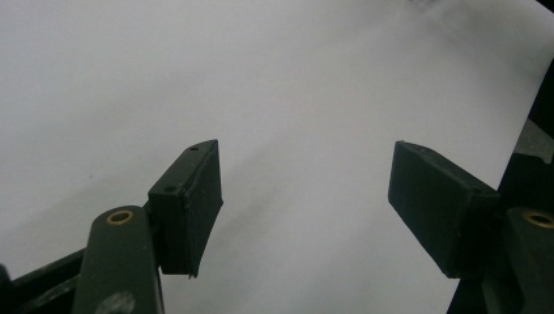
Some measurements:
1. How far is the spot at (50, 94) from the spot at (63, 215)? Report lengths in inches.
2.8 inches
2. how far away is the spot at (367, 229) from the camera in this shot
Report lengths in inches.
6.8 inches
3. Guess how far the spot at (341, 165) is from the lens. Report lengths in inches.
7.4 inches
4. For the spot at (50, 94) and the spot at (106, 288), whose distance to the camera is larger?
the spot at (50, 94)
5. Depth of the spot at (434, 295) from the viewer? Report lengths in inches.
6.5 inches
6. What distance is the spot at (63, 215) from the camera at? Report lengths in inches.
5.2 inches
